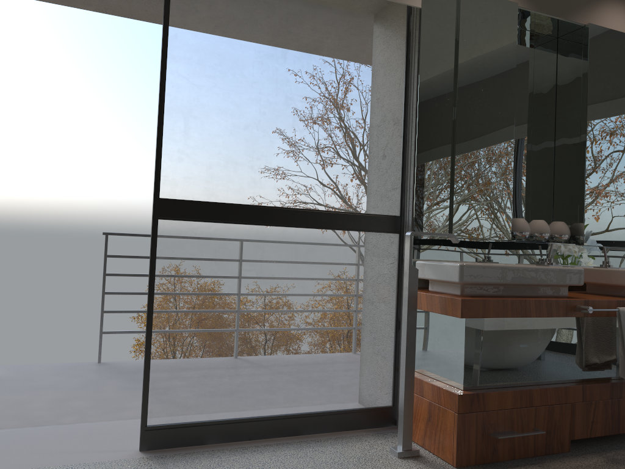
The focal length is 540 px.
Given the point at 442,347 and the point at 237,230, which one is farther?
the point at 237,230

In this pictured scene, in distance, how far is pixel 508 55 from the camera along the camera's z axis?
2.99 m

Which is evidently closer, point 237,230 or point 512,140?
point 512,140

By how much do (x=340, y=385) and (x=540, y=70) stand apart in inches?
181

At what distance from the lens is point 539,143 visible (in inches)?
133

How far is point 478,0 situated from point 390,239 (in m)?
4.26

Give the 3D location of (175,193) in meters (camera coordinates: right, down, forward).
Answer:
(-1.22, -0.32, 4.83)

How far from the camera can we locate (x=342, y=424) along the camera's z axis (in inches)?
105

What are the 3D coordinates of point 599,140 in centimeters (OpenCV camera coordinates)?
(172, -53, 325)

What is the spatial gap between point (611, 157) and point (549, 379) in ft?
5.04

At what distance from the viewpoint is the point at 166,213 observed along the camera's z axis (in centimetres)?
236

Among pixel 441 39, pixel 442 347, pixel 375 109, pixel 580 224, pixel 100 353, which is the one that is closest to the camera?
pixel 442 347

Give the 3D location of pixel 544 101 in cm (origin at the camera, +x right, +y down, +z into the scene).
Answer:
(146, -80, 340)

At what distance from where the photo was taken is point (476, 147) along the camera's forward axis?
2.89m

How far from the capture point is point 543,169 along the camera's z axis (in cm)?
338

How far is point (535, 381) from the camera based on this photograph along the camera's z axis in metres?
2.50

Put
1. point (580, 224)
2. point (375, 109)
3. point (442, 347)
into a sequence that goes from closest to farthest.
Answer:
point (442, 347), point (580, 224), point (375, 109)

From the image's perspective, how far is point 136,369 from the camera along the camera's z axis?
3780mm

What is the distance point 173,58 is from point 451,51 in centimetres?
287

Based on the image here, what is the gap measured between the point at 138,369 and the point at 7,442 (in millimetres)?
1452

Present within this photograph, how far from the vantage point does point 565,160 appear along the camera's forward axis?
3.34 m

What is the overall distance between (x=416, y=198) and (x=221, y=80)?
2.88 meters
